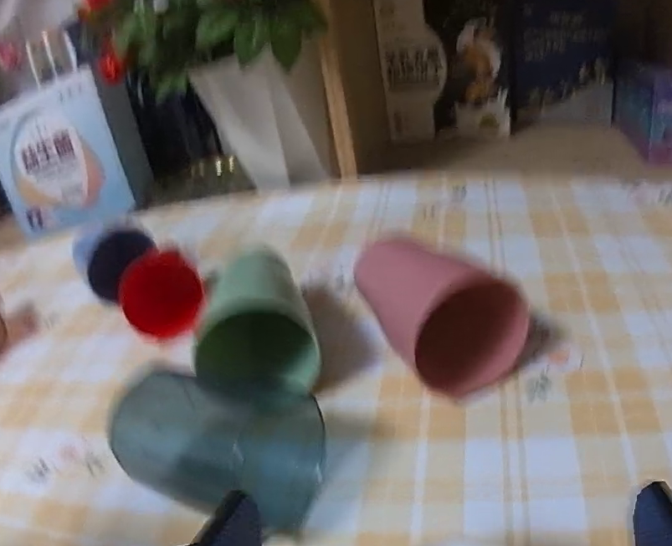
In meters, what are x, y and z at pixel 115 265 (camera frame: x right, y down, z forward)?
(-0.194, -0.013, 0.426)

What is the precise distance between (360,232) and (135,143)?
1.520 feet

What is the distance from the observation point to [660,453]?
20.5 cm

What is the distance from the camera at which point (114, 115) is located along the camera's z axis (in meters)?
0.68

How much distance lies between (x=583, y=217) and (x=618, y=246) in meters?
0.06

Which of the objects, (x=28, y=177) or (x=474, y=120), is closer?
(x=474, y=120)

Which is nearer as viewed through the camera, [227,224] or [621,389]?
[621,389]

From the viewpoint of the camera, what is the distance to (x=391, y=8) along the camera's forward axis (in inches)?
24.53

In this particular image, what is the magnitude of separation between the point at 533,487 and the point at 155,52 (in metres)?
0.51

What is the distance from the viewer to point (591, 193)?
45.5 centimetres

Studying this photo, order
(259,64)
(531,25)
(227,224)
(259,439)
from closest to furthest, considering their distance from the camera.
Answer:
(259,439) < (259,64) < (227,224) < (531,25)

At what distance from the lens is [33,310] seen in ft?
1.62

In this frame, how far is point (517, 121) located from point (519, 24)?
15.1 centimetres

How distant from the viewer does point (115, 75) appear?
522 millimetres

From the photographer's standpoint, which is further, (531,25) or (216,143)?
(216,143)

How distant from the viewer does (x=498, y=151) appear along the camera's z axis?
0.64 meters

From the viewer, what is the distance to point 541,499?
20.4 centimetres

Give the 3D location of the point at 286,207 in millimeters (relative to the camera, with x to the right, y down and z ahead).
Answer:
(-52, -68, 535)

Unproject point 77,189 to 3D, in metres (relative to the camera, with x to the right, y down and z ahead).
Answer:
(-0.408, -0.142, 0.735)

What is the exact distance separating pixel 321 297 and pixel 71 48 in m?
0.69

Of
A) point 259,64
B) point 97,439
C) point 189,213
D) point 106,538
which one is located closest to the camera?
point 106,538

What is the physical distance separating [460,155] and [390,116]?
0.12 m

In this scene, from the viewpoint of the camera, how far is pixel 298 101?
1.765ft
